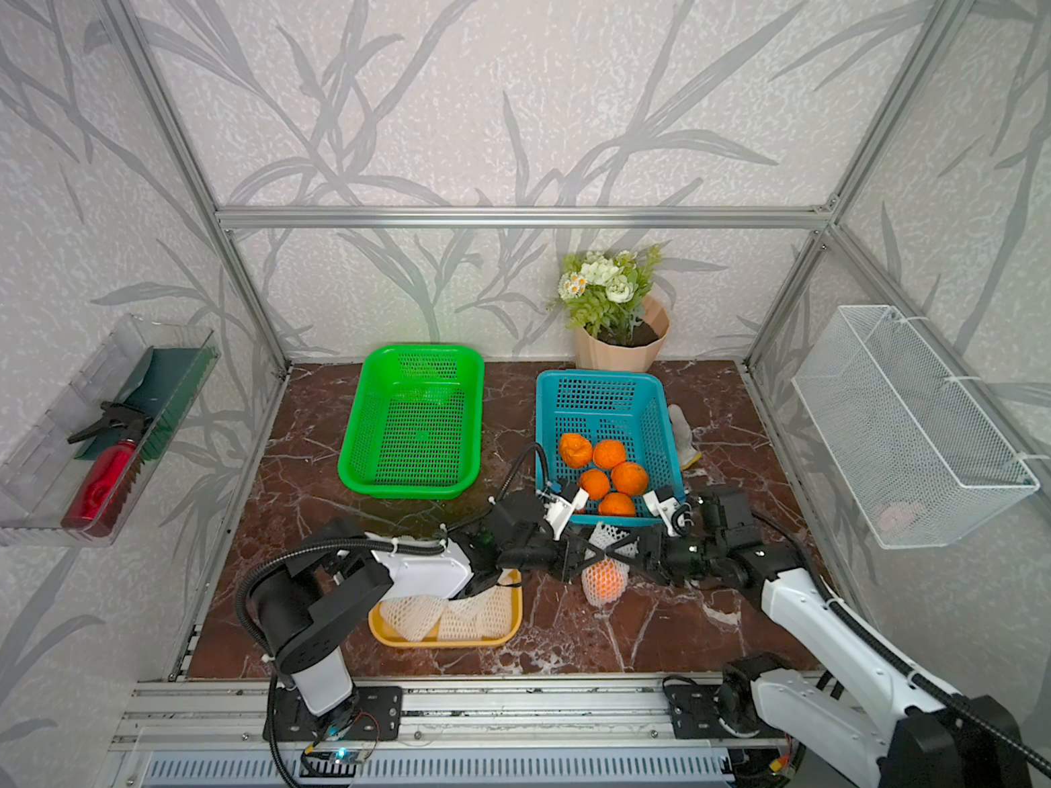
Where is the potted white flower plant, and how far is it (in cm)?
(609, 310), 93.6 cm
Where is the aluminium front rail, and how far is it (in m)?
(542, 713), 0.765 m
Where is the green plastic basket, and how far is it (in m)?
(412, 425), 1.093 m
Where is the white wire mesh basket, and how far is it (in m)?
(915, 446), 0.646 m
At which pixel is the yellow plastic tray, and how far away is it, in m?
(380, 626), 0.821 m
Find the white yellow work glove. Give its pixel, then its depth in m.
(688, 454), 1.047 m
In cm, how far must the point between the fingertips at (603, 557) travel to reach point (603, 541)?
2.8
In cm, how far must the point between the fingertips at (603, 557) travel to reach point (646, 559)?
8.5
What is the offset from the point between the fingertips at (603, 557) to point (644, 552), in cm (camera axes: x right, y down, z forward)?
4.5, -2.9, -7.0
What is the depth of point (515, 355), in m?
1.261
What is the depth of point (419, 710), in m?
0.765
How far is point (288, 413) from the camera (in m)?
1.134
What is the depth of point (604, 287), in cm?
95.5
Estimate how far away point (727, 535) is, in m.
0.655
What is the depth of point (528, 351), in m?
1.258
